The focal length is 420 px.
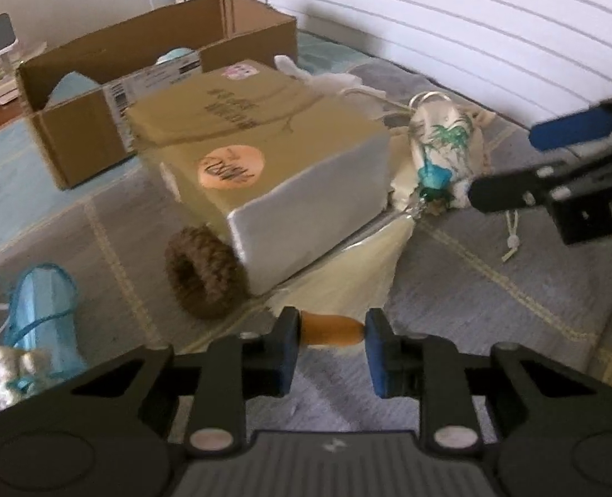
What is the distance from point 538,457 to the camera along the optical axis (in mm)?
51

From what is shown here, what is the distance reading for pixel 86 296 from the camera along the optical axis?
0.21 metres

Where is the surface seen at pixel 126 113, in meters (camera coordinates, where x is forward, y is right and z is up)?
(0.228, -0.111, 0.080)

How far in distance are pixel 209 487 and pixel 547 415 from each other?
0.06 m

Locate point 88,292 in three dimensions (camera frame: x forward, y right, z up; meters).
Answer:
(0.212, -0.123, -0.026)

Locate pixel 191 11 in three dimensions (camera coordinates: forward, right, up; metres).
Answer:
(0.361, -0.120, 0.237)

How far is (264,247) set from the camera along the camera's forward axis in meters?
0.18

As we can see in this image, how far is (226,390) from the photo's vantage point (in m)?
0.08

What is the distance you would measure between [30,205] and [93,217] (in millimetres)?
70

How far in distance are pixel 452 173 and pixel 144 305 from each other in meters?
0.18

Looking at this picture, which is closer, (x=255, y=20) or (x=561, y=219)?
(x=561, y=219)

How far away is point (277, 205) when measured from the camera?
0.17 m

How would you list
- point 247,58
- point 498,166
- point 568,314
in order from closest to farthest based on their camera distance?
1. point 568,314
2. point 498,166
3. point 247,58

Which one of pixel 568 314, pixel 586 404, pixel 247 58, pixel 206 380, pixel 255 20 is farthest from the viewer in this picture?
pixel 255 20

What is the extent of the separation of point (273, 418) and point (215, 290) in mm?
60

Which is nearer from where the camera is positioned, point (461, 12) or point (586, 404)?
point (586, 404)

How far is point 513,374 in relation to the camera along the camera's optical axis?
0.08 metres

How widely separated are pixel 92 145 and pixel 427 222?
0.23 meters

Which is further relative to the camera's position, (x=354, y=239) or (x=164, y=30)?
(x=164, y=30)

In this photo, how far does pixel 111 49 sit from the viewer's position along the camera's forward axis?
1.098 feet

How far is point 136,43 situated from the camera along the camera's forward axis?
34.7 centimetres

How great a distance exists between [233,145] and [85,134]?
0.459ft

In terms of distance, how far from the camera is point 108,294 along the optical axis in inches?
8.27
